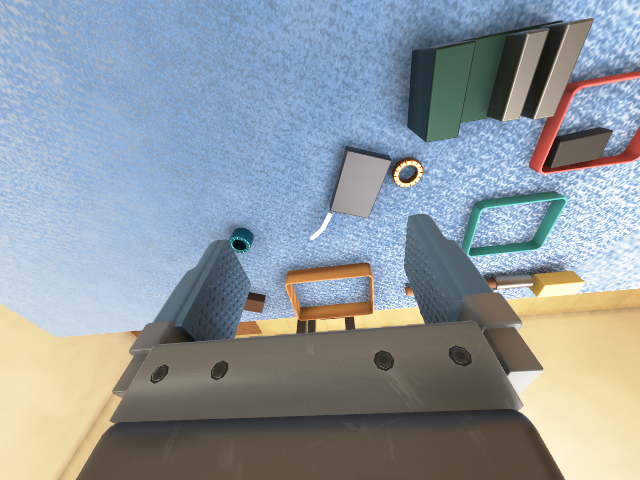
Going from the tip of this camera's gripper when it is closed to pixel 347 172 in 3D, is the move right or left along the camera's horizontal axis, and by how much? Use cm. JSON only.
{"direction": "right", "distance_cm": 3.6}

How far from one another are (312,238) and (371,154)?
0.149 m

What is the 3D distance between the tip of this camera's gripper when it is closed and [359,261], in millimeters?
302

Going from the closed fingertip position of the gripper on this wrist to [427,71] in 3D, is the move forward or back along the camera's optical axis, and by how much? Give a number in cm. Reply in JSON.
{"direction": "forward", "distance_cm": 7.6}

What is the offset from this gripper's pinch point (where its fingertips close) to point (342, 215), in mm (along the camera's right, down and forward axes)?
(35, -46, 230)

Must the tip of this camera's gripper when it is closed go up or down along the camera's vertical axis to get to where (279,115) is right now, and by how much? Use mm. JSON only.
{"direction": "up", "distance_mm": 157}

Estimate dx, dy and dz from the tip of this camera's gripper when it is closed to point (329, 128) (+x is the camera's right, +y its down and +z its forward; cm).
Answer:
(1.2, -14.5, 15.3)

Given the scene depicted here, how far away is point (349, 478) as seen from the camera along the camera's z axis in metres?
0.041

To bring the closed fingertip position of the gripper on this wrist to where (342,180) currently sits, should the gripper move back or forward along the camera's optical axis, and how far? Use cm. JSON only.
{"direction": "forward", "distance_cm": 17.5}

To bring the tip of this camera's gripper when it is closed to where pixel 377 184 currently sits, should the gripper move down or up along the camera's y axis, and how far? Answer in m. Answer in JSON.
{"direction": "up", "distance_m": 0.083}

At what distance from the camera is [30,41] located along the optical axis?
0.236m

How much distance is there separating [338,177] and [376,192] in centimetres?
5.7

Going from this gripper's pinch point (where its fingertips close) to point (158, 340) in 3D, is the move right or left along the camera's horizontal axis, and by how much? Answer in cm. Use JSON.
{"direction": "left", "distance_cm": 5.5}

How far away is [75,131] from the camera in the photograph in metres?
0.290

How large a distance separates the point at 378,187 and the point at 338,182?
5.5 centimetres

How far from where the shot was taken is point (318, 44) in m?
0.235

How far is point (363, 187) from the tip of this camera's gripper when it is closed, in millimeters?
206

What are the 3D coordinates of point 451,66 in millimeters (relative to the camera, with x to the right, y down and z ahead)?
(111, -146, 194)

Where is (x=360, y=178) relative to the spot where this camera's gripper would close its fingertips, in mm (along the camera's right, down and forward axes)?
(54, -89, 173)

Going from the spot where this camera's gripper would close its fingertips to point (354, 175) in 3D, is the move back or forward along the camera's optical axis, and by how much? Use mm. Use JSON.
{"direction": "forward", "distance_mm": 171}
